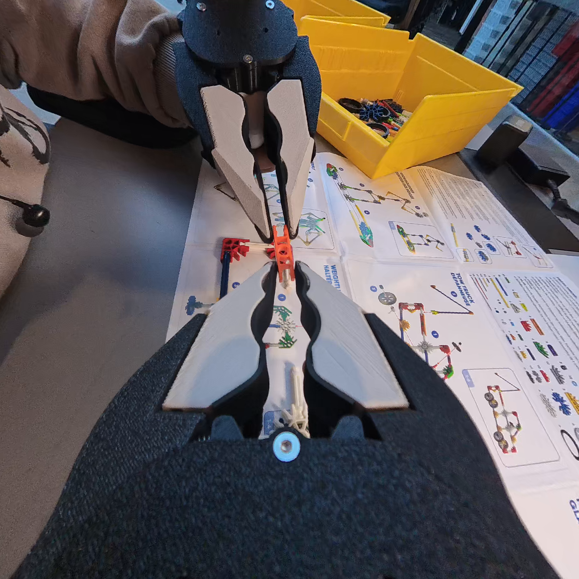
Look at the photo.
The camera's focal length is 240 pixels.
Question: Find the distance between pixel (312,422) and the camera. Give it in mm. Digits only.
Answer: 155

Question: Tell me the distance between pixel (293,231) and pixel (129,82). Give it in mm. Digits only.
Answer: 229

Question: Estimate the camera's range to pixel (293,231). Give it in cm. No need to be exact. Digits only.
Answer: 16

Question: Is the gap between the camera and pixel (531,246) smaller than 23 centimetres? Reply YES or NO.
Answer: NO

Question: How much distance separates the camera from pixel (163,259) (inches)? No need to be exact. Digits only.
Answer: 8

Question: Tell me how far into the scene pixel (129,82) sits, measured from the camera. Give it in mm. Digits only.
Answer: 227

